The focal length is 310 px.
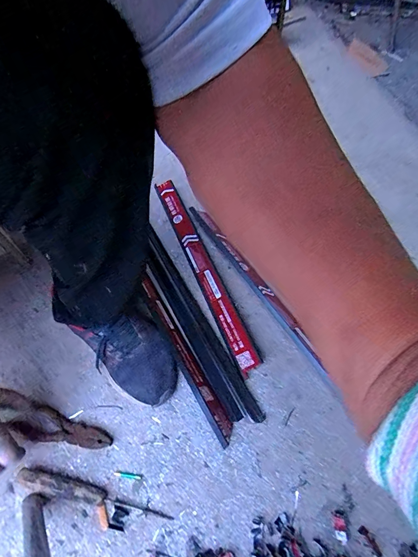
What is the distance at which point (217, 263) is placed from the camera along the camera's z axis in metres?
0.691

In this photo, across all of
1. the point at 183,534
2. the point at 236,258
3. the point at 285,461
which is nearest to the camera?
the point at 183,534

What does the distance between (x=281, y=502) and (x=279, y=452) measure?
6.5cm

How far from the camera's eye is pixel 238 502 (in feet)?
1.483

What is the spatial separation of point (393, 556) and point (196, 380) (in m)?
0.354

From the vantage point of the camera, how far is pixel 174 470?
47.1 cm

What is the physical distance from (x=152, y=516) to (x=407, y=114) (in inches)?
56.10

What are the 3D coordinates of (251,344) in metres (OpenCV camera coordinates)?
(0.076, 0.119, 0.560)

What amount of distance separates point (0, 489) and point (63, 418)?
11.7 cm

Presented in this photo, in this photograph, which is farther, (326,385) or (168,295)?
(168,295)

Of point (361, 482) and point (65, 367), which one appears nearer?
point (361, 482)

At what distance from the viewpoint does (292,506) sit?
449 millimetres

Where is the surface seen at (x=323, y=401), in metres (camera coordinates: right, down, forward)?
(0.193, 0.207, 0.524)

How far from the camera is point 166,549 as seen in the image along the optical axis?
1.384 ft

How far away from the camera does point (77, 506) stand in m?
0.445

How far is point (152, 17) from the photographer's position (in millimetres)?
179

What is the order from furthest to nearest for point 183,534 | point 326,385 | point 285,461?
point 326,385, point 285,461, point 183,534

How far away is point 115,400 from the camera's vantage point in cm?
52.1

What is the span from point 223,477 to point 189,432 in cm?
8.0

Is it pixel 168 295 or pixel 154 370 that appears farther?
pixel 168 295

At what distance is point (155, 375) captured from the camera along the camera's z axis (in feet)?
1.682

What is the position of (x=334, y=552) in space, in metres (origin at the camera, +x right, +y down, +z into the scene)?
(0.169, 0.369, 0.418)

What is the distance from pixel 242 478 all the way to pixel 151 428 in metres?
0.159
